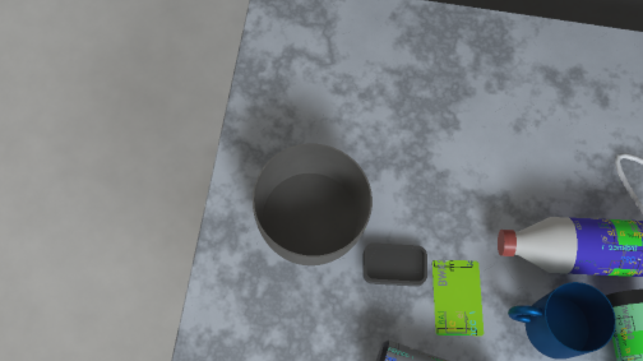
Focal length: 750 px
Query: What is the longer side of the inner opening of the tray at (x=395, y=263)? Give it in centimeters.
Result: around 6.5 centimetres
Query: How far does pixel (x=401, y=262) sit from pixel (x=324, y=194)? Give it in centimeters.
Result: around 12.0 centimetres
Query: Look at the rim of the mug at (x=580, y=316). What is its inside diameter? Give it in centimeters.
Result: around 7.1 centimetres
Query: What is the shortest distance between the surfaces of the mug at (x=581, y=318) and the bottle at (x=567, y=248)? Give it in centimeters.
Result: around 2.0 centimetres
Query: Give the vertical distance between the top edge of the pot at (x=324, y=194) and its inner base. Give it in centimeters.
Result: around 6.9 centimetres
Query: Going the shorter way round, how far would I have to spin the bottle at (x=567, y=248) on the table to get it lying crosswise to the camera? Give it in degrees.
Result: around 2°
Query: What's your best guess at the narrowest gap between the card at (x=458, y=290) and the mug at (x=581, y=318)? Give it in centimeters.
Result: around 3.2 centimetres
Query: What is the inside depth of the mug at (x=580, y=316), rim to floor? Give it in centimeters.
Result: around 6.7 centimetres
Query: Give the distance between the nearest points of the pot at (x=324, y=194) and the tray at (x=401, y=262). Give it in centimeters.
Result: around 1.3 centimetres
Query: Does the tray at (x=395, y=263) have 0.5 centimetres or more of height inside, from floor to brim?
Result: yes
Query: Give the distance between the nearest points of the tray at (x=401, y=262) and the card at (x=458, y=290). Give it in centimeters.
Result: around 0.8 centimetres
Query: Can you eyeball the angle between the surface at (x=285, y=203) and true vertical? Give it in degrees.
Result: around 90°
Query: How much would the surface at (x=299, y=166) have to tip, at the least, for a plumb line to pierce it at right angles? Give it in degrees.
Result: around 79°
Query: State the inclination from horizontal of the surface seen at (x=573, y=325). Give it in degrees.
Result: around 0°
